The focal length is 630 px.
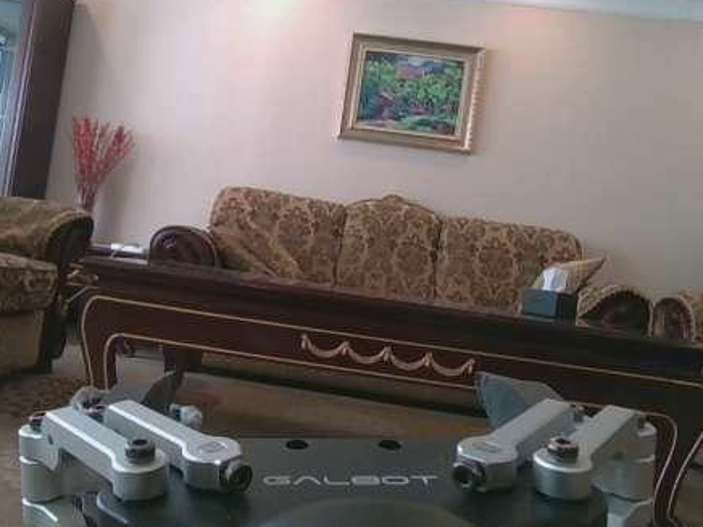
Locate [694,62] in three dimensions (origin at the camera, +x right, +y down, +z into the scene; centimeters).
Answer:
(199.4, -118.3, 380.4)

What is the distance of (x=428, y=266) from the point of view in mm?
3484

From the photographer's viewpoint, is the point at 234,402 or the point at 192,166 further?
the point at 192,166

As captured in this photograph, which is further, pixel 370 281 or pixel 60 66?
pixel 60 66

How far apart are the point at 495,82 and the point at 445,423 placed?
84.15 inches

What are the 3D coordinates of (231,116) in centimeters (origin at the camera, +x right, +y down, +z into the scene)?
(-74.1, -90.5, 381.1)

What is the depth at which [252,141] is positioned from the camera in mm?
3811

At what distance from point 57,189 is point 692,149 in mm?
3812

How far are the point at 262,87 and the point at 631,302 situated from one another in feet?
7.75

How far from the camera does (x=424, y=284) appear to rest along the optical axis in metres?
3.43

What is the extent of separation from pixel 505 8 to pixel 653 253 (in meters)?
1.68

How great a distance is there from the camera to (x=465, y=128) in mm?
3801

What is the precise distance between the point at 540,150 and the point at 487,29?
0.80 m

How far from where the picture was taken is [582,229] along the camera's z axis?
3.79m

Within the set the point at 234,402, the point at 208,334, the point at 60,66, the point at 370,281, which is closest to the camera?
the point at 208,334

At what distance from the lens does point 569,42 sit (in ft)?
12.50

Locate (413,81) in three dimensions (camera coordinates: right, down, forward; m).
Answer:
(0.368, -1.100, 3.805)

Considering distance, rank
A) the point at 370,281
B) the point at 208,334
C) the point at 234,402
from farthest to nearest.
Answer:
the point at 370,281 → the point at 234,402 → the point at 208,334

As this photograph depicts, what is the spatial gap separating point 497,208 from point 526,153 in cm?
36.7

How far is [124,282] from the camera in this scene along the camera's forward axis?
166.7 centimetres

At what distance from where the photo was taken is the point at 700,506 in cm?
201.7

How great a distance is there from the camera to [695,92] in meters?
3.80

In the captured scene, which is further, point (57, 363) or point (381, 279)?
point (381, 279)
